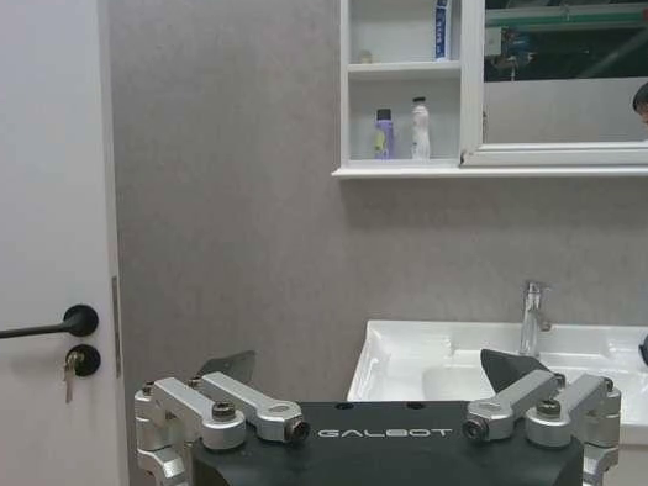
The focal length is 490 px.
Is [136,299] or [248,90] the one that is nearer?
[248,90]

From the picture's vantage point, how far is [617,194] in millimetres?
1136

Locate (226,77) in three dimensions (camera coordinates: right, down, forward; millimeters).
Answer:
(-253, -433, 1283)

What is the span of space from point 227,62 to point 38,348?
2.736 ft

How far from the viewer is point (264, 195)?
1.292m

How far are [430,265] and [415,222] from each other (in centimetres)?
11.7

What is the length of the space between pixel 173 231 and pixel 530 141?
94.0 centimetres

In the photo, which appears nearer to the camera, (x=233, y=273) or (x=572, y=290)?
(x=572, y=290)

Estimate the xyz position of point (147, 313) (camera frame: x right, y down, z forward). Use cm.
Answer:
(-49.6, 20.1, 138.6)

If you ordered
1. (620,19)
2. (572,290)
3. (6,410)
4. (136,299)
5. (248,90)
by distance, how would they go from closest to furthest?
1. (6,410)
2. (620,19)
3. (572,290)
4. (248,90)
5. (136,299)

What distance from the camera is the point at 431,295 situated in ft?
4.055

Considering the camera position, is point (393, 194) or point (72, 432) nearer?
point (72, 432)

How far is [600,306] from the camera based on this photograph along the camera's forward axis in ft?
3.825

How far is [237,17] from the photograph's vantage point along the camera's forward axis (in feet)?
4.140

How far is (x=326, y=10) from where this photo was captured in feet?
3.999

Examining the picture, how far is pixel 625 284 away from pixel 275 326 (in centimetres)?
89.0

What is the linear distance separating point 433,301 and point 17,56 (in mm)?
988

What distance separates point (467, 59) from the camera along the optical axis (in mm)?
1067

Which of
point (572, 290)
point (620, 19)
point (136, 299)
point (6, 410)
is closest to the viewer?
point (6, 410)

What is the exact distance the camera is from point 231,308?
1.338 m

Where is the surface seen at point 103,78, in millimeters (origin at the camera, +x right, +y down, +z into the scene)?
(-331, -247, 741)

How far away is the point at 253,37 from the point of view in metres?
1.259

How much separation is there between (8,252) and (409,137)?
0.879 meters
